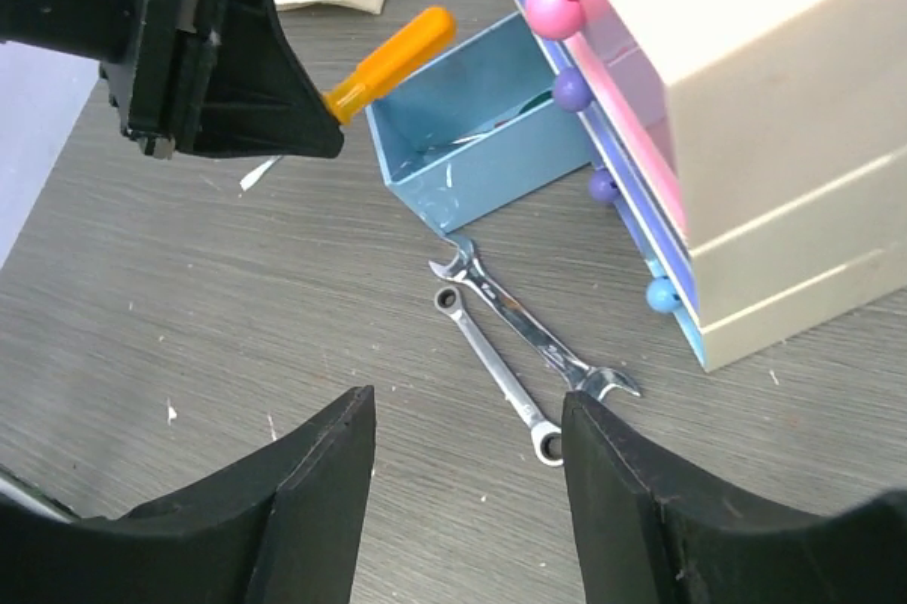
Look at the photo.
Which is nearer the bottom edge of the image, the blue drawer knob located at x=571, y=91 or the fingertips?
the fingertips

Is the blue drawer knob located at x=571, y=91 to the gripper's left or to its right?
right

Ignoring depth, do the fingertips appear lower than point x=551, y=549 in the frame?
no

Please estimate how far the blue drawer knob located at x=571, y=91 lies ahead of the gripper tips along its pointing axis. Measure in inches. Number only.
6.3

